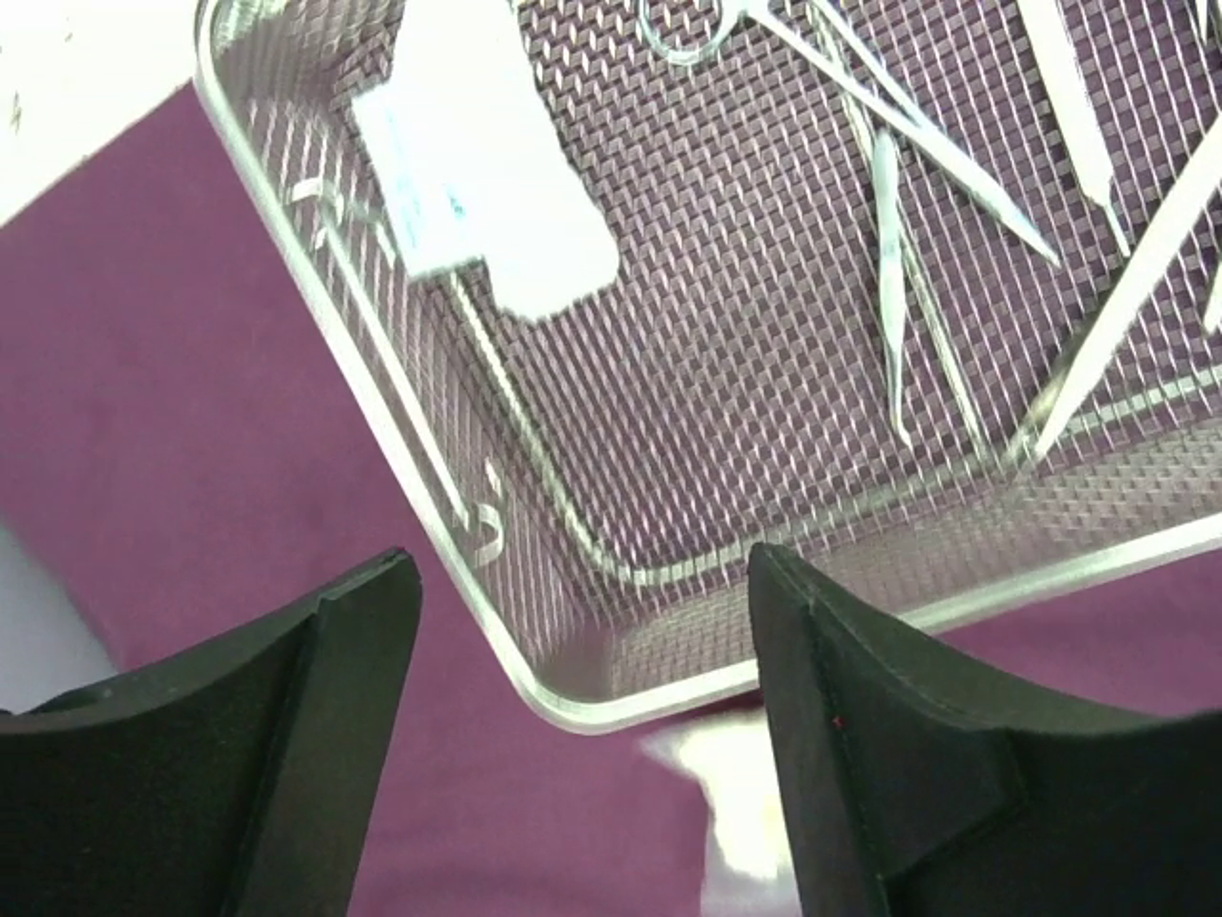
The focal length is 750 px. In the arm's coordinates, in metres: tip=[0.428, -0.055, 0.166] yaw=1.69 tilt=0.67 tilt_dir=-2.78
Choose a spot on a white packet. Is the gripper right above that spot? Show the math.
White packet: at (722, 753)
Spot straight below the gripper: (665, 435)
Error right in the picture ≈ 0.026 m
Error up in the picture ≈ -0.128 m
Picture right, in the arm's axes = (cos(yaw), sin(yaw)) = (cos(1.69), sin(1.69)) = (-0.119, 0.993)
Picture up, in the arm's axes = (-sin(yaw), cos(yaw)) = (-0.993, -0.119)
Move = error right × picture right + error up × picture up = 0.026 × (-0.119, 0.993) + (-0.128) × (-0.993, -0.119) = (0.124, 0.041) m
New position = tip + move = (0.428, -0.055) + (0.124, 0.041) = (0.552, -0.014) m
Distance to move = √(0.124² + 0.041²) = 0.131 m
Lined up (within 0.02 m)? 0.131 ≥ 0.02, so no
